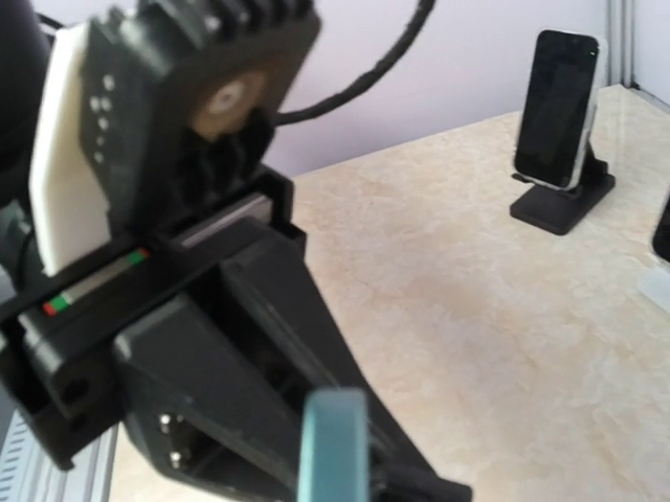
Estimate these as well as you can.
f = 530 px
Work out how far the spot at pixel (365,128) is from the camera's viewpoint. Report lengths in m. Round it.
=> It's about 0.75 m away.
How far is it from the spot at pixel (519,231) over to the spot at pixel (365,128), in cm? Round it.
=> About 31 cm apart.
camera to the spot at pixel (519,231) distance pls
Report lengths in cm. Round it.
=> I'd estimate 52 cm.
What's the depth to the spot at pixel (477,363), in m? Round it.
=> I'd say 0.41 m.
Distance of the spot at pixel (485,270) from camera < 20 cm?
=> No
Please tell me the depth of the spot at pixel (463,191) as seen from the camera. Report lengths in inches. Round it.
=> Around 23 in.
